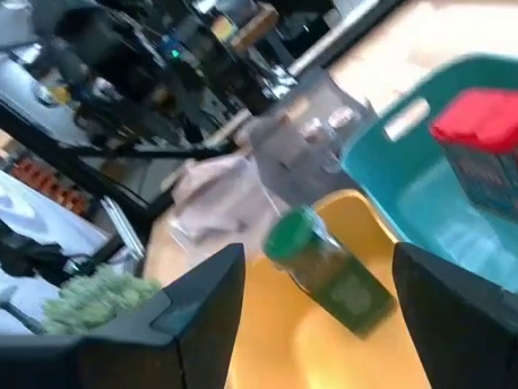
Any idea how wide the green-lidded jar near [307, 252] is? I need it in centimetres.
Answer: about 3.9 centimetres
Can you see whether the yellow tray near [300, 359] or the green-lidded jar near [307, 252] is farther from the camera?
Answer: the yellow tray
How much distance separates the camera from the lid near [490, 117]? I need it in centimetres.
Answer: about 23.3 centimetres
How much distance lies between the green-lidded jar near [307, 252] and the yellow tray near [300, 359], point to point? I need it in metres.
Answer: about 0.129 metres
